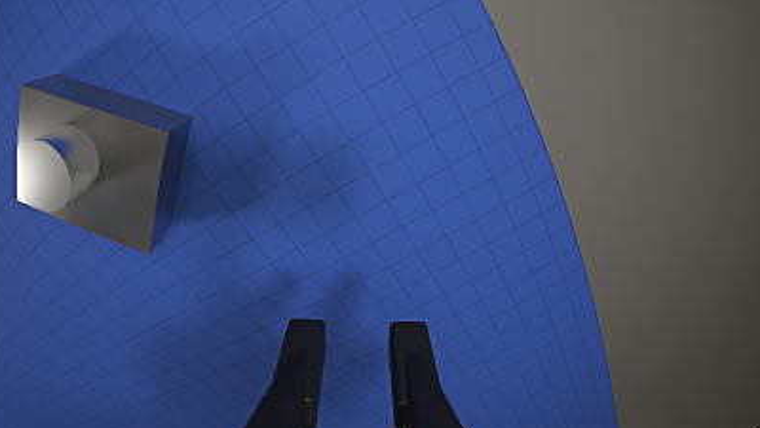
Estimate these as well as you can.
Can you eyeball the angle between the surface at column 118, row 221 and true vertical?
approx. 90°
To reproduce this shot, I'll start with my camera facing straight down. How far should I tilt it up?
approx. 27°
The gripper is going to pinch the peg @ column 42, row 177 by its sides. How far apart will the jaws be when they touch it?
approx. 1.1 inches
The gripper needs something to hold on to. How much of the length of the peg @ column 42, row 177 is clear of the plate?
approx. 0.9 inches
